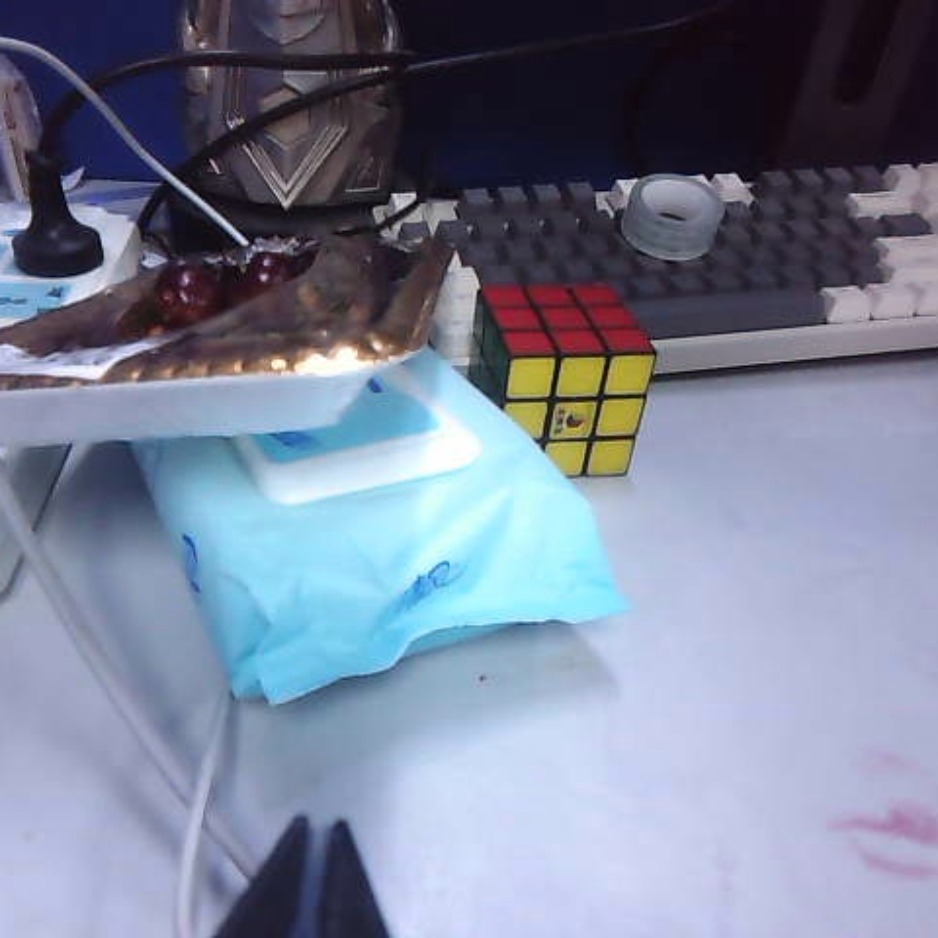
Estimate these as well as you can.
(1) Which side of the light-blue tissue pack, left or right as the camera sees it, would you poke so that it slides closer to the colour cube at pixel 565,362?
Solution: left
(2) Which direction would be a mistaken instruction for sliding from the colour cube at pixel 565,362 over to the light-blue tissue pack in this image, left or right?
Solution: right
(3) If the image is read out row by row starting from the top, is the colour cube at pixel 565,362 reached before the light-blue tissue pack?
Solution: yes
